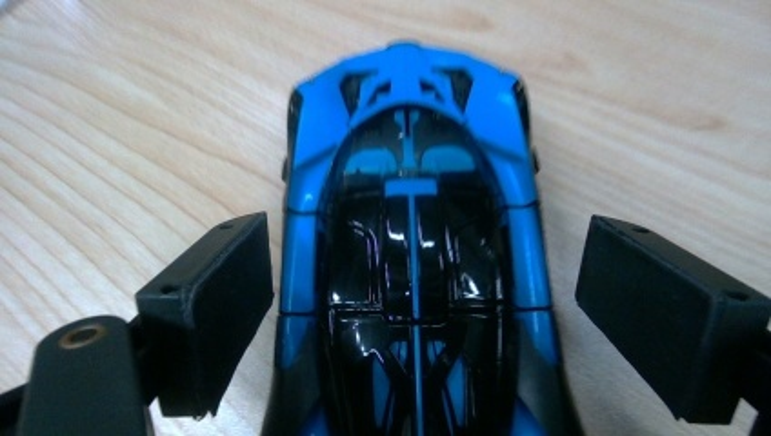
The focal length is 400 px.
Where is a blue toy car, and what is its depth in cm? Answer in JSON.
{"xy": [419, 349], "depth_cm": 7.6}
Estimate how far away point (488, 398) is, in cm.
7.4
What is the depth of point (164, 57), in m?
0.155
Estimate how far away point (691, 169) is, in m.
0.123
